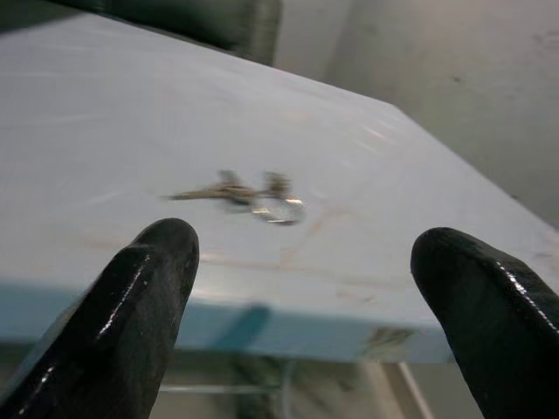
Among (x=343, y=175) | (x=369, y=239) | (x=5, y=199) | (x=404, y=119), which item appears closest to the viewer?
(x=5, y=199)

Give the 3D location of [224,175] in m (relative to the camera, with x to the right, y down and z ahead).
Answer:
(-0.055, -0.030, 0.316)

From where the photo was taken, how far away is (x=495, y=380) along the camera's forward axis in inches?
2.79

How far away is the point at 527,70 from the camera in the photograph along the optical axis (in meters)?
0.897

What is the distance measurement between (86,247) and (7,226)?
0.040 metres

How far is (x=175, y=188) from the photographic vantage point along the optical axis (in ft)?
0.891

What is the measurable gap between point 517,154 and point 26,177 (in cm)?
99.1

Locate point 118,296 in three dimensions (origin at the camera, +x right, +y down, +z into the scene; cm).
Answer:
(-3.0, 1.6, 6.3)

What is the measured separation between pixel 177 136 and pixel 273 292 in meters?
0.215

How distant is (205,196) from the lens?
10.82 inches

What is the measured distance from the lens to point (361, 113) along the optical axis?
0.780 m

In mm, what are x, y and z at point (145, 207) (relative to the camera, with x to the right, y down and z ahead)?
(-94, -1, 239)

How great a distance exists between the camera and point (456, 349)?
0.084 metres

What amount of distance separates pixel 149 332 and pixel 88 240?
0.149m

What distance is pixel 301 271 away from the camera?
23.8cm

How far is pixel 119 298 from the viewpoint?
63 millimetres

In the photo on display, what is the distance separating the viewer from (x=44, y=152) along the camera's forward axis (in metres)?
0.255

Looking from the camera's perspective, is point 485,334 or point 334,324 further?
point 334,324

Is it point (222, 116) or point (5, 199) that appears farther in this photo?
point (222, 116)

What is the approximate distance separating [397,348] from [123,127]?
29.8 centimetres

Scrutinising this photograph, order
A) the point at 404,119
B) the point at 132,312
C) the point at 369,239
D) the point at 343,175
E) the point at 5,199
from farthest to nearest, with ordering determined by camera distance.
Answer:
the point at 404,119
the point at 343,175
the point at 369,239
the point at 5,199
the point at 132,312

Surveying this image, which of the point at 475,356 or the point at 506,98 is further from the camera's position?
the point at 506,98

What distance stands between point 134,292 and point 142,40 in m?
0.784
